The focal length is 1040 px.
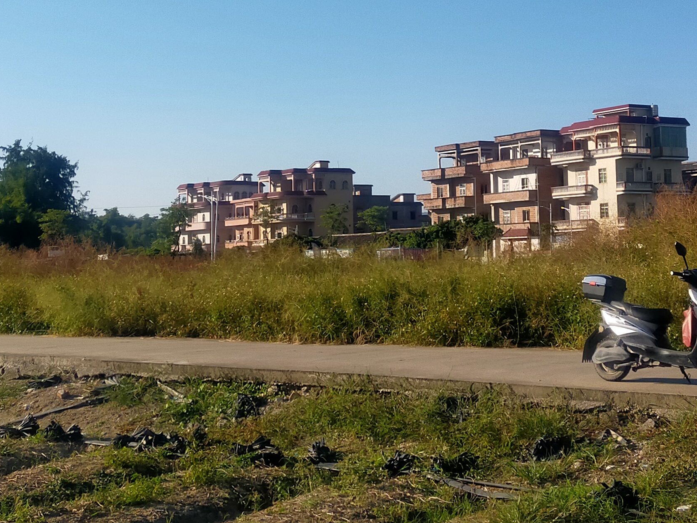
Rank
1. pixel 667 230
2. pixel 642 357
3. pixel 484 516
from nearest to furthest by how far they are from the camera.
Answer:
pixel 484 516 → pixel 642 357 → pixel 667 230

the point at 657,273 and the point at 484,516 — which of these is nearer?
the point at 484,516

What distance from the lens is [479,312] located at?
1492 centimetres

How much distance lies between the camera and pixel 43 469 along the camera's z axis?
8.99 meters

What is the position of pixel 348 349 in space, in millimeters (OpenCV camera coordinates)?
(4, 1221, 15059)

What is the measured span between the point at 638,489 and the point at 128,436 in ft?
17.0

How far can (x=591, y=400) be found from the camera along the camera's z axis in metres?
9.81

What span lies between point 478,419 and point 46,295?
12.6m

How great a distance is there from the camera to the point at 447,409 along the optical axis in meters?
10.5

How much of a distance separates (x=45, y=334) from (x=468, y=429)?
12.0m

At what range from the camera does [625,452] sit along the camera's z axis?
867 cm

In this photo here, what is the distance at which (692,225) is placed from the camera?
55.9 ft

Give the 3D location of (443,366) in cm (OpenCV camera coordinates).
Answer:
(111, 118, 1214)

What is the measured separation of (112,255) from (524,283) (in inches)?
673

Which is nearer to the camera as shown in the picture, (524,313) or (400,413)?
(400,413)

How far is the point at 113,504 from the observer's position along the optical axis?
7.69m

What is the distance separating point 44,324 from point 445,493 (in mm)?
13865

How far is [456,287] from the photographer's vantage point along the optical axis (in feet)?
51.6

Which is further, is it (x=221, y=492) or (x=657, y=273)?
(x=657, y=273)

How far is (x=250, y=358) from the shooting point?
14.1 metres

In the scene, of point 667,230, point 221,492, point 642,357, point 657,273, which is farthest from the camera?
point 667,230

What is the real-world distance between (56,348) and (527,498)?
10684mm

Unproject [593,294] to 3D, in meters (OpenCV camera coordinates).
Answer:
(2.58, 0.33, 10.96)
